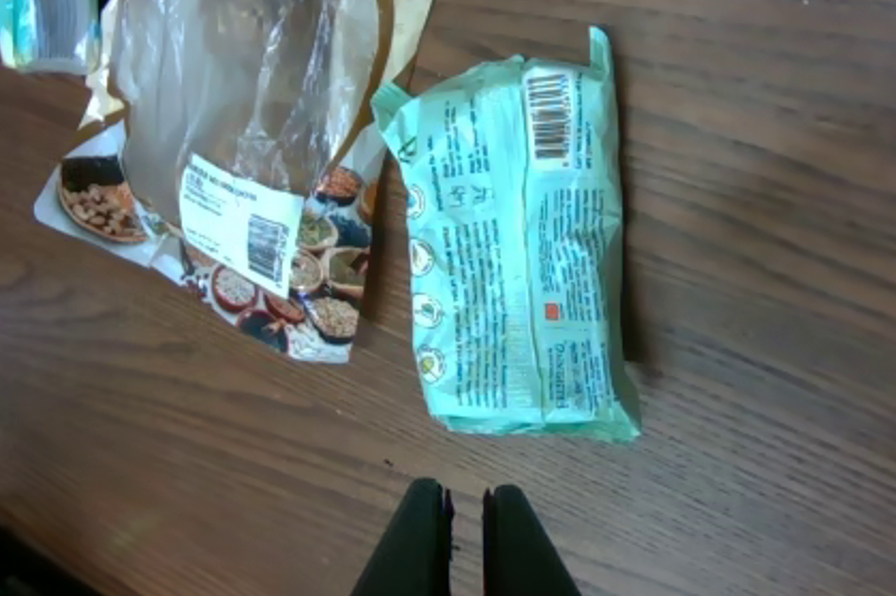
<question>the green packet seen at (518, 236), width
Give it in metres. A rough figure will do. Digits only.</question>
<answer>0.07</answer>
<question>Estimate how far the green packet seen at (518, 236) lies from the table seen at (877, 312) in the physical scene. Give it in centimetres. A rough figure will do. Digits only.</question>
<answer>11</answer>
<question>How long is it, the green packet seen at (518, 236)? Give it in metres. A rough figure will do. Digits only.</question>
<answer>0.12</answer>
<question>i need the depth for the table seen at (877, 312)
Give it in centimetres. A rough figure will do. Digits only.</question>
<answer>20</answer>
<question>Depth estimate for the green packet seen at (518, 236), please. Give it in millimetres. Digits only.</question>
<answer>212</answer>
